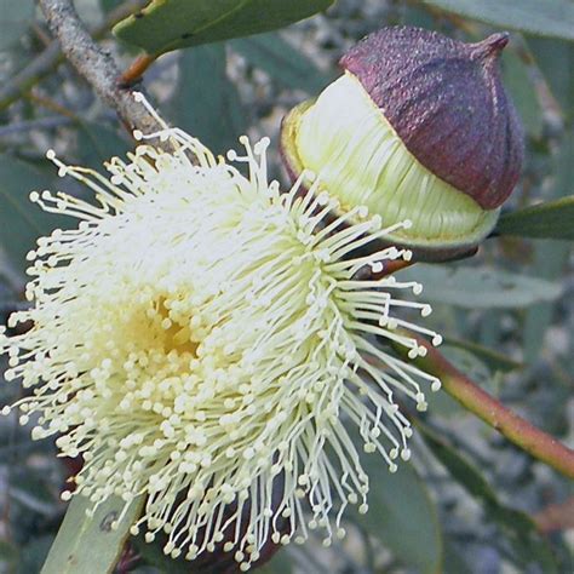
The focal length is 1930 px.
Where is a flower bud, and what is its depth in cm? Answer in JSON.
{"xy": [414, 137], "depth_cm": 21.3}
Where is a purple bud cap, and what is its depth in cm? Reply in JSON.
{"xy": [445, 107], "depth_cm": 21.3}
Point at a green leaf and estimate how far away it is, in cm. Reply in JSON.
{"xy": [480, 286], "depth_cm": 31.6}
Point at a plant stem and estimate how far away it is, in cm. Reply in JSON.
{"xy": [136, 70], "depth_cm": 22.8}
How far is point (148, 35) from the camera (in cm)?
22.5
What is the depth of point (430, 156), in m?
0.213
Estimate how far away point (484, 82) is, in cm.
21.5
